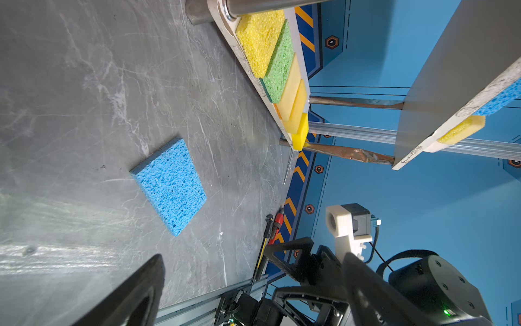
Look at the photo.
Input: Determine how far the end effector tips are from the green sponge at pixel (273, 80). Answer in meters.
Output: 0.284 m
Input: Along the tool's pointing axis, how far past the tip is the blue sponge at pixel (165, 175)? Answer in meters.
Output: 0.147 m
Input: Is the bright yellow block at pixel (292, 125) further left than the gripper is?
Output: no
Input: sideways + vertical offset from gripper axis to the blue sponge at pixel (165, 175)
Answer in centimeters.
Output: left: 11.4 cm, down: 3.8 cm
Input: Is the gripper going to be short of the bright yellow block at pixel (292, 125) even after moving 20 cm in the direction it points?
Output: yes
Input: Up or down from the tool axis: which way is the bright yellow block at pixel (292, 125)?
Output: down
